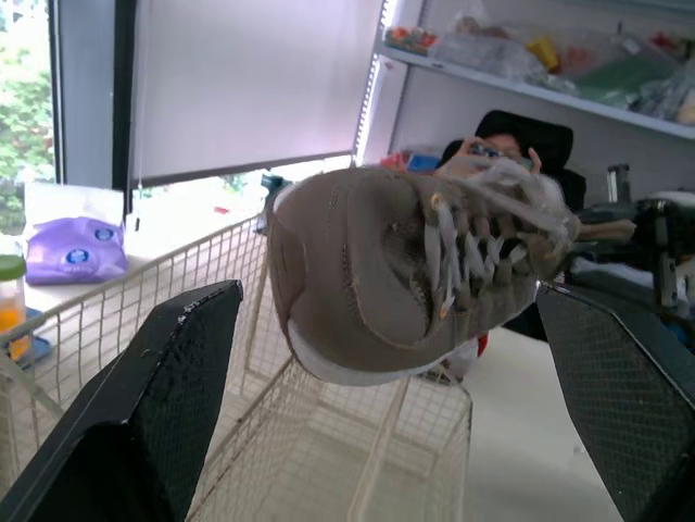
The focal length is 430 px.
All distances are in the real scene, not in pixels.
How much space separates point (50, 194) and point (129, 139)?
0.319 meters

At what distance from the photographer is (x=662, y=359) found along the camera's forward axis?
0.064 meters

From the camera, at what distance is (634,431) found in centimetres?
6.7

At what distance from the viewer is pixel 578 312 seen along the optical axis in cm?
8.5

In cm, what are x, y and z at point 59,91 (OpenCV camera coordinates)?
(-66.7, -38.4, 96.2)

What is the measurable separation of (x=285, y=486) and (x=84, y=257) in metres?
0.406

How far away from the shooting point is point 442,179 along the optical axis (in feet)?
0.628

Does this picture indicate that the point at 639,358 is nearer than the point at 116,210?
Yes

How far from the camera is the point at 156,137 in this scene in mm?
864

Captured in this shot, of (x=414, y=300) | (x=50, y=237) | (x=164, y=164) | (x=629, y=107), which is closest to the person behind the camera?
(x=414, y=300)

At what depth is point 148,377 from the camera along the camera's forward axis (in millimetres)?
61

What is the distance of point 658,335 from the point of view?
0.224 ft

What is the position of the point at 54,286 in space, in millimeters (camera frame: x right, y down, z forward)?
(-387, 35, 551)

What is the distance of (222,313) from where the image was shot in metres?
0.089

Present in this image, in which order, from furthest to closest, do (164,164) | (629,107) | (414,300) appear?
(629,107)
(164,164)
(414,300)

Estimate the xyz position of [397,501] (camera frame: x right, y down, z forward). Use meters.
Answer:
(0.044, 0.220, 0.385)

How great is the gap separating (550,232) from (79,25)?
3.522 ft

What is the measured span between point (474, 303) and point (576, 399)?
10.4cm

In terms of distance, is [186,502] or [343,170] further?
[343,170]

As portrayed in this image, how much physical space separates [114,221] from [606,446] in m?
0.629

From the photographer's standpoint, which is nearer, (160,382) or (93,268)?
(160,382)

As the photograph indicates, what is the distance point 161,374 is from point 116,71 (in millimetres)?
912

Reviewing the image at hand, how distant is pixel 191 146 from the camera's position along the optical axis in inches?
37.42
